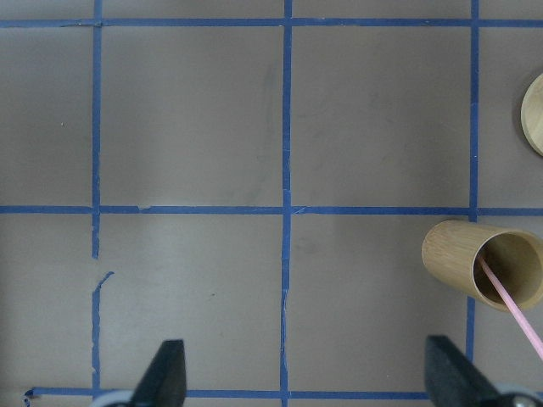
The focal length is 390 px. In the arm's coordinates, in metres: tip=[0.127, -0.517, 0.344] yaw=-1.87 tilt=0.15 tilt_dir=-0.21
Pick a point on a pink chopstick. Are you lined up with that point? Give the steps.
Pink chopstick: pixel (523, 322)
Spot straight below the gripper: (288, 259)
Error right in the image ≈ 0.211 m
Error up in the image ≈ -0.048 m
Image right, in the arm's axes = (cos(yaw), sin(yaw)) = (cos(-1.87), sin(-1.87)) = (-0.295, -0.956)
Image up, in the arm's axes = (-sin(yaw), cos(yaw)) = (0.956, -0.295)
Move = error right * image right + error up * image up = 0.211 * (-0.295, -0.956) + (-0.048) * (0.956, -0.295) = (-0.108, -0.188) m
New position = tip + move = (0.127, -0.517) + (-0.108, -0.188) = (0.019, -0.705) m
Length of the move = sqrt((-0.108)^2 + (-0.188)^2) = 0.217 m
Lined up (within 0.02 m)? 0.217 >= 0.02, so no
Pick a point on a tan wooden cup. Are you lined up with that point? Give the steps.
Tan wooden cup: pixel (512, 252)
Spot straight below the gripper: (288, 259)
Error right in the image ≈ 0.243 m
Error up in the image ≈ 0.010 m
Image right, in the arm's axes = (cos(yaw), sin(yaw)) = (cos(-1.87), sin(-1.87)) = (-0.295, -0.956)
Image up, in the arm's axes = (-sin(yaw), cos(yaw)) = (0.956, -0.295)
Move = error right * image right + error up * image up = 0.243 * (-0.295, -0.956) + 0.010 * (0.956, -0.295) = (-0.062, -0.235) m
New position = tip + move = (0.127, -0.517) + (-0.062, -0.235) = (0.065, -0.752) m
Length of the move = sqrt((-0.062)^2 + (-0.235)^2) = 0.243 m
Lined up (within 0.02 m)? 0.243 >= 0.02, so no
